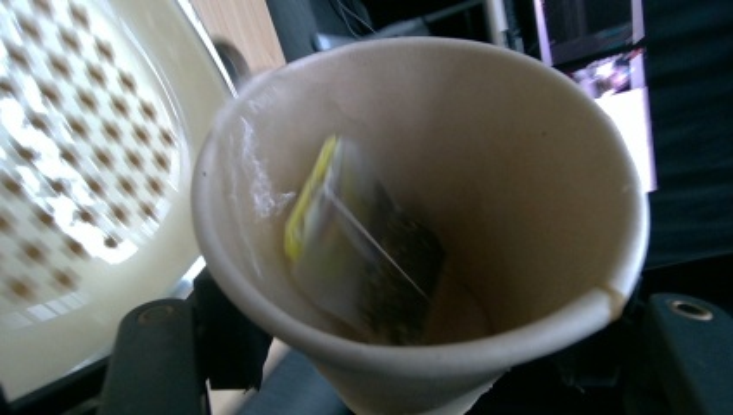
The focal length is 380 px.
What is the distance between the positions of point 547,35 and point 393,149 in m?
1.807

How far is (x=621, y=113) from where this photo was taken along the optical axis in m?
1.647

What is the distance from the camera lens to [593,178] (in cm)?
7.3

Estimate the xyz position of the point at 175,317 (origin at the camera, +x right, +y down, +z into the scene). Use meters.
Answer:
(-0.033, 0.019, 0.065)

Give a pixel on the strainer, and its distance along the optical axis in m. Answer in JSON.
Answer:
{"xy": [76, 156], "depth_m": 0.128}

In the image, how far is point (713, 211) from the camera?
181.3 cm

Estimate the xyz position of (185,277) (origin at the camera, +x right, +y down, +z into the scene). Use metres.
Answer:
(-0.065, 0.025, 0.136)

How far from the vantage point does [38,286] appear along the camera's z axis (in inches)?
4.49

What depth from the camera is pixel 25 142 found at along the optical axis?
0.117 meters

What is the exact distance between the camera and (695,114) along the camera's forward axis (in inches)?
63.80

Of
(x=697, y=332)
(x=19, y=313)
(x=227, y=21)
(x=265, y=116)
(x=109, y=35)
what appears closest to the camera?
(x=697, y=332)

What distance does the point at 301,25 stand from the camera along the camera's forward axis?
158.0cm

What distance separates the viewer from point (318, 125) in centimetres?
9.6

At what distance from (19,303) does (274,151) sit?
92 millimetres

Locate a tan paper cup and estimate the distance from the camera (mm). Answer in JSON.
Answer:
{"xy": [450, 215], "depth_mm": 127}

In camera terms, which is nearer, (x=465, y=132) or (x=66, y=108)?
(x=465, y=132)

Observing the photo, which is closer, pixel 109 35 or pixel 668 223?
pixel 109 35

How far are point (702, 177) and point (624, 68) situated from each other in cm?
68.4

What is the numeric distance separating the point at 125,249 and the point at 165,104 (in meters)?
0.063

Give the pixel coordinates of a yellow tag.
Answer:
(299,213)
